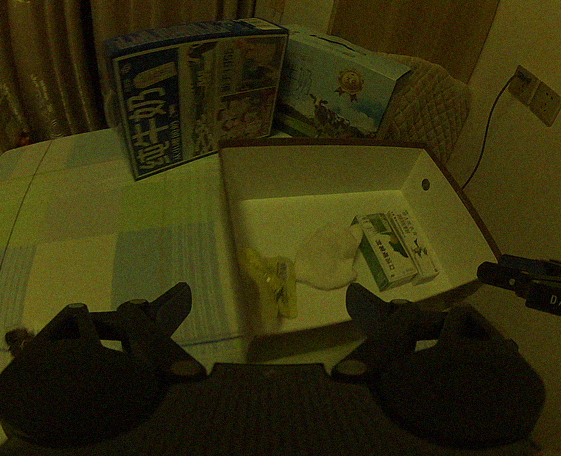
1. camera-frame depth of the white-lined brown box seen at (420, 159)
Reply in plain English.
From where the picture was taken, the white-lined brown box seen at (420, 159) is about 17.5 inches away.
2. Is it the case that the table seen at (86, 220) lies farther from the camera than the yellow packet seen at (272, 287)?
Yes
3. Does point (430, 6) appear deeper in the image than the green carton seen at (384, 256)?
Yes
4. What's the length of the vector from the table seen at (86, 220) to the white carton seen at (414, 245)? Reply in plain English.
The distance of the table seen at (86, 220) from the white carton seen at (414, 245) is about 19.9 inches.
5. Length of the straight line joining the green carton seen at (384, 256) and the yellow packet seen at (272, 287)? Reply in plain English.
In the real scene, the green carton seen at (384, 256) and the yellow packet seen at (272, 287) are separated by 6.8 inches, point to point.
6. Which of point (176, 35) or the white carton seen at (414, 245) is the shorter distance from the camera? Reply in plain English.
Point (176, 35) and the white carton seen at (414, 245) differ in depth, and the closer of them is point (176, 35).
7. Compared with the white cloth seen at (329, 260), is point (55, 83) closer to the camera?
No
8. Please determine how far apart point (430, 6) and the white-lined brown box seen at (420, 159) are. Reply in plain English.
The estimated distance from the white-lined brown box seen at (420, 159) to point (430, 6) is 16.3 inches.
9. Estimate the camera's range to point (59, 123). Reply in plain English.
The depth of point (59, 123) is 45.3 inches.
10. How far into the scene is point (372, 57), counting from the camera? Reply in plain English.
As far as I can tell, point (372, 57) is 16.6 inches from the camera.
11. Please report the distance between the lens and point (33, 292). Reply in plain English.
The picture puts point (33, 292) at a depth of 10.8 inches.
